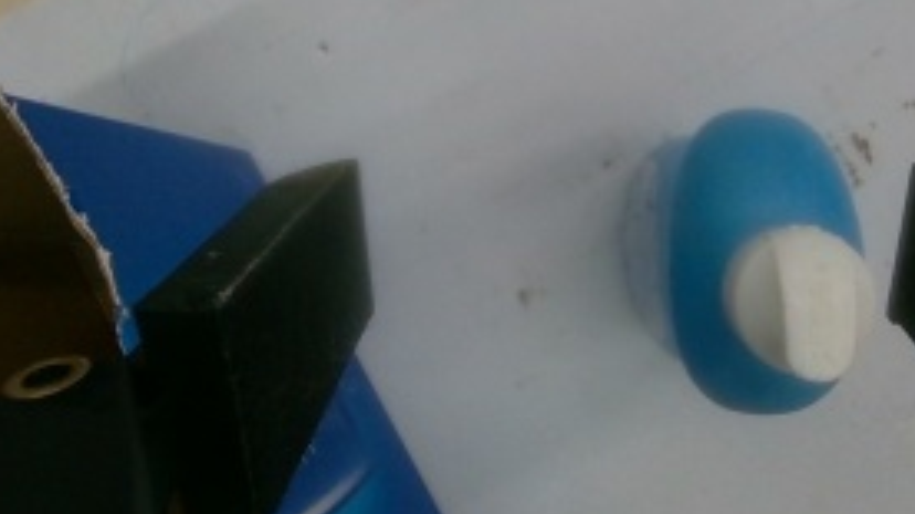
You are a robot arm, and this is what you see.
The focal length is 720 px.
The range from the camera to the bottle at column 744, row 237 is 174 millimeters.
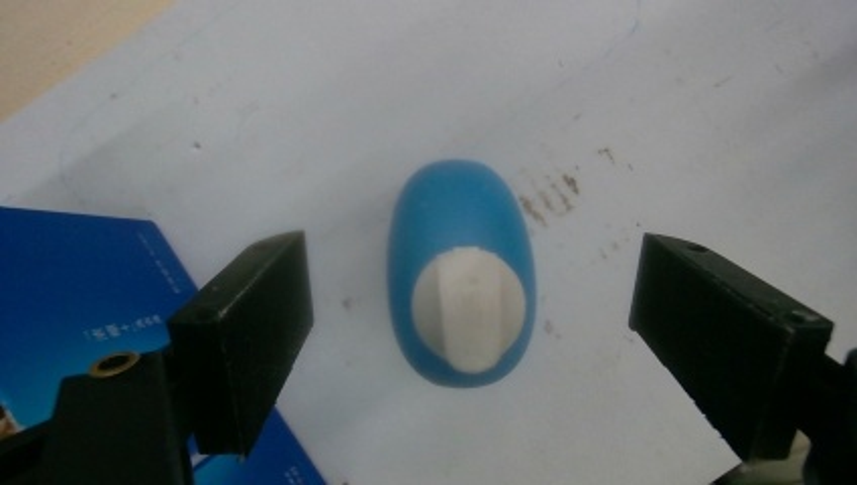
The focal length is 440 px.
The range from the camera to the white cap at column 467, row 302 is 117 millimeters.
